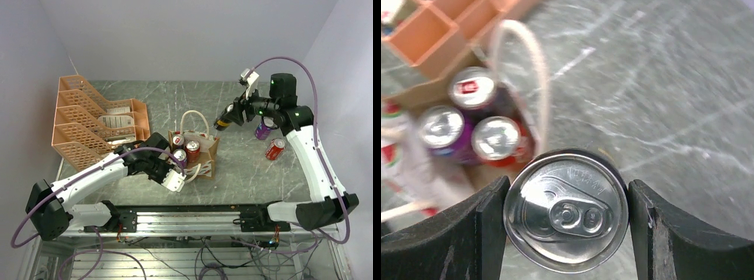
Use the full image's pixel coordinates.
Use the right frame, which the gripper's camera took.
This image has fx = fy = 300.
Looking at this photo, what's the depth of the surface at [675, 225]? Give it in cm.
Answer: ~8.4 cm.
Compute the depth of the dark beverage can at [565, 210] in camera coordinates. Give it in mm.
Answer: ~127 mm.
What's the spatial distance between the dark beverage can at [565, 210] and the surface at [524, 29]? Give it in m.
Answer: ~0.177 m.
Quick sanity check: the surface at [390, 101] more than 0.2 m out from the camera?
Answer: Yes.
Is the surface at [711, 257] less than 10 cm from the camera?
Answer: Yes.
